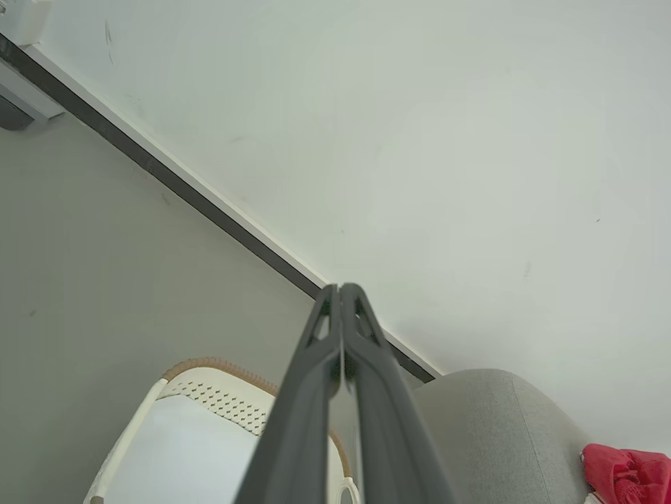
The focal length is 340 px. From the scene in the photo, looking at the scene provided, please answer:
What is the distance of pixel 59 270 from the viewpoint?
48.4 cm

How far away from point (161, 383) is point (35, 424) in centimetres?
17.9

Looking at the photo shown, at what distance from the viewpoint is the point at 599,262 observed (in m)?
0.72

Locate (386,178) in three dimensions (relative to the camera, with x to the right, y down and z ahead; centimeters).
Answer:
(10.0, -14.2, 67.2)

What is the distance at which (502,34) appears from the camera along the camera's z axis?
1.718ft

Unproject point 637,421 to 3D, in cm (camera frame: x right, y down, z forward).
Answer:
(96.0, 53.8, 101.6)

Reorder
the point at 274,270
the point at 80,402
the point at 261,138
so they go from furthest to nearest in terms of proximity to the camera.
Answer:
the point at 274,270, the point at 261,138, the point at 80,402

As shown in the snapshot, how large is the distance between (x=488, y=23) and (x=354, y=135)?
0.26m

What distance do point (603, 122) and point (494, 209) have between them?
22.2 cm

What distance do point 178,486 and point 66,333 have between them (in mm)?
254

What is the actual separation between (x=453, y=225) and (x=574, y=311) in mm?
398

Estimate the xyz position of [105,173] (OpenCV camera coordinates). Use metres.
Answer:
(-0.435, -0.149, 0.636)

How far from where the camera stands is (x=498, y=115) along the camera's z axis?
1.929ft

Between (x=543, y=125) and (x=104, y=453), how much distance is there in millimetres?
820

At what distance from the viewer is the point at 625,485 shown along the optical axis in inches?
17.85

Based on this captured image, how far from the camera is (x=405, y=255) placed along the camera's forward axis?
2.523ft

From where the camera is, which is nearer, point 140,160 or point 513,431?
point 513,431

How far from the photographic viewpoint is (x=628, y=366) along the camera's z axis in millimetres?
884

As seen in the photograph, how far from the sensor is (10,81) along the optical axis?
0.51 m

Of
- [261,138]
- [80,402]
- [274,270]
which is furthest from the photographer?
[274,270]

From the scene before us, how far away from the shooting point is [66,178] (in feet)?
1.88

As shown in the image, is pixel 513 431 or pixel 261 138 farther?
pixel 261 138

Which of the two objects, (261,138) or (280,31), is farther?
(261,138)
